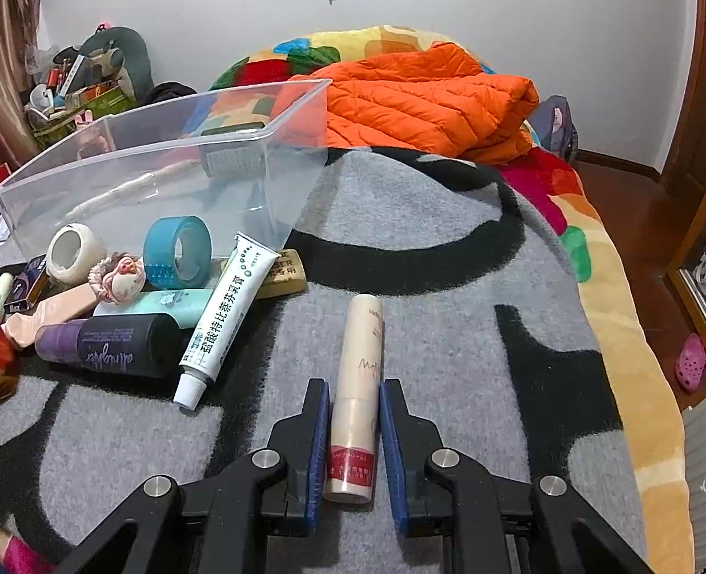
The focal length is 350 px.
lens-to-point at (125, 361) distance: 11 cm
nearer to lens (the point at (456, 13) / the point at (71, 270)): The point at (71, 270)
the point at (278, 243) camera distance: 19 cm
